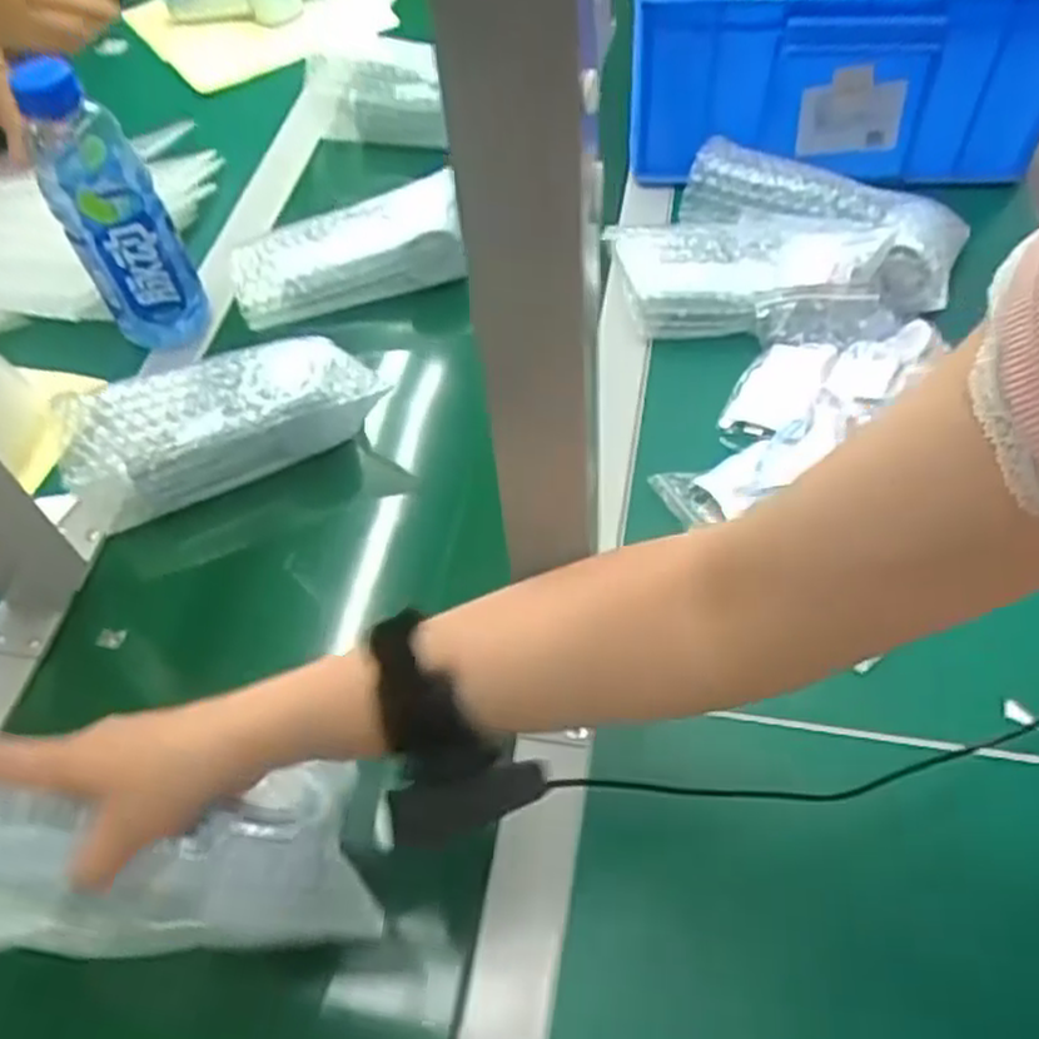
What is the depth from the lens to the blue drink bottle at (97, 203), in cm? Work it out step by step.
Edge pixels: (30, 56), (176, 350)
Physical size across the view ~ 23.7 cm
Size in the image = sqrt((176 - 30)**2 + (350 - 56)**2) = 328 px
Focal length ~ 910 px
Depth = focal length * physical size / size in the image = 910 * 23.7 / 328 = 65.8 cm
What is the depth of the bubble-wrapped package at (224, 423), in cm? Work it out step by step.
Edge pixels: (62, 480), (377, 372)
Physical size across the view ~ 22.6 cm
Size in the image = sqrt((377 - 62)**2 + (480 - 372)**2) = 333 px
Depth = focal length * physical size / size in the image = 910 * 22.6 / 333 = 61.8 cm
